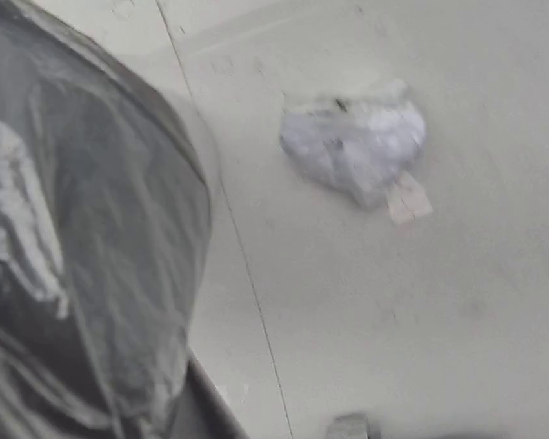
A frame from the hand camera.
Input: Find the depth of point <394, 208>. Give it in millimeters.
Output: Its depth is about 363 mm.
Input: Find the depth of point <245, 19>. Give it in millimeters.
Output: Its depth is about 295 mm.
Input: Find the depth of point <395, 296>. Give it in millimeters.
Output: Its depth is about 400 mm.
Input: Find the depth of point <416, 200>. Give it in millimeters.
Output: Its depth is about 360 mm.
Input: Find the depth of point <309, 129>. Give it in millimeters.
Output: Its depth is about 279 mm.
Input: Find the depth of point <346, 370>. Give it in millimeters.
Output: Its depth is about 440 mm.
